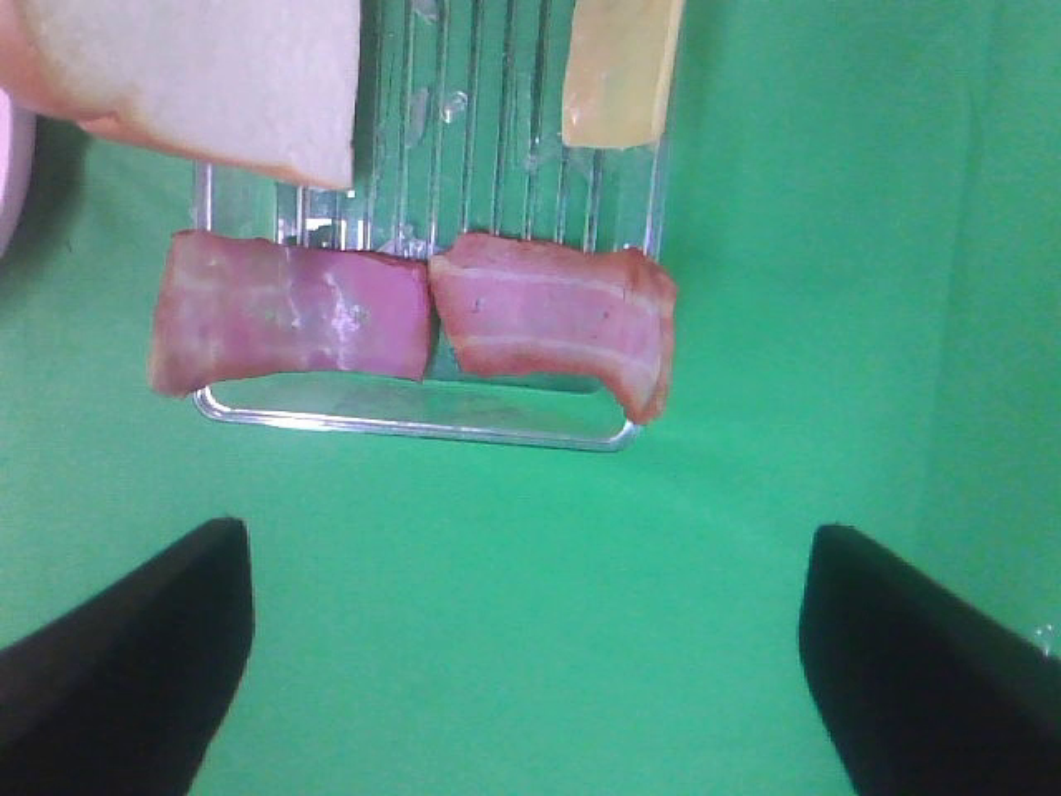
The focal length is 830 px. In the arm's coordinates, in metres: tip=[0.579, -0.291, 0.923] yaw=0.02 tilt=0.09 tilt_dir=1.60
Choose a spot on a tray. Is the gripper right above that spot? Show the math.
Tray: at (458, 150)
Going straight down, the gripper lands at: (521, 323)
Offset right in the picture ≈ -0.021 m
Offset up in the picture ≈ 0.056 m
Picture right, in the arm's axes = (cos(yaw), sin(yaw)) = (cos(0.02), sin(0.02)) = (1.000, 0.020)
Picture up, in the arm's axes = (-sin(yaw), cos(yaw)) = (-0.020, 1.000)
Move = offset right * picture right + offset up * picture up = -0.021 * (1.000, 0.020) + 0.056 * (-0.020, 1.000) = (-0.022, 0.056) m
New position = tip + move = (0.579, -0.291) + (-0.022, 0.056) = (0.557, -0.235) m
Distance to move = sqrt((-0.022)^2 + 0.056^2) = 0.060 m
Lined up (within 0.02 m)? 0.060 >= 0.02, so no
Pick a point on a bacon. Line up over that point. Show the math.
Bacon: at (249, 307)
Going straight down, the gripper lands at: (521, 323)
Offset right in the picture ≈ -0.084 m
Offset up in the picture ≈ 0.009 m
Picture right, in the arm's axes = (cos(yaw), sin(yaw)) = (cos(0.02), sin(0.02)) = (1.000, 0.020)
Picture up, in the arm's axes = (-sin(yaw), cos(yaw)) = (-0.020, 1.000)
Move = offset right * picture right + offset up * picture up = -0.084 * (1.000, 0.020) + 0.009 * (-0.020, 1.000) = (-0.084, 0.007) m
New position = tip + move = (0.579, -0.291) + (-0.084, 0.007) = (0.495, -0.284) m
Distance to move = sqrt((-0.084)^2 + 0.007^2) = 0.084 m
Lined up already (within 0.02 m)? 0.084 >= 0.02, so no
